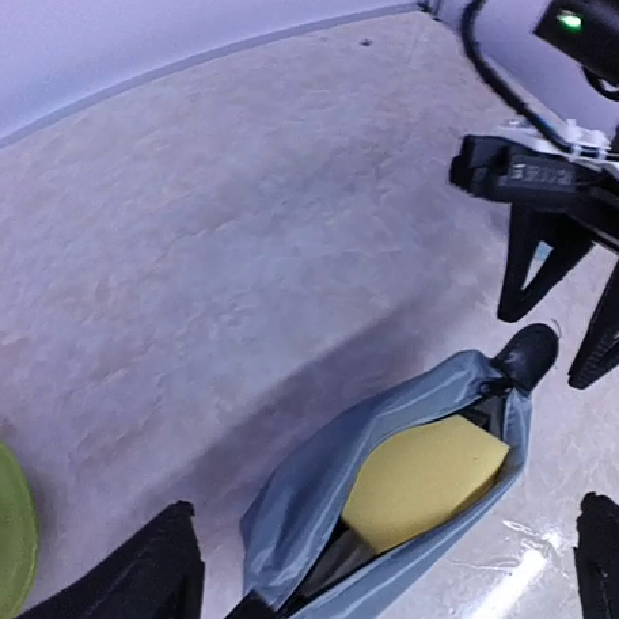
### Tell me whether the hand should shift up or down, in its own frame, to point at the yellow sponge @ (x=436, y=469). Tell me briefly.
Move the gripper down.

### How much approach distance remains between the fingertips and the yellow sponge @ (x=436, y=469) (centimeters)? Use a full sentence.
The axial distance from the jaws to the yellow sponge @ (x=436, y=469) is 10.5 cm.

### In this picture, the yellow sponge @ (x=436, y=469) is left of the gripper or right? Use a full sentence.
With the gripper as reference, the yellow sponge @ (x=436, y=469) sits to the right.

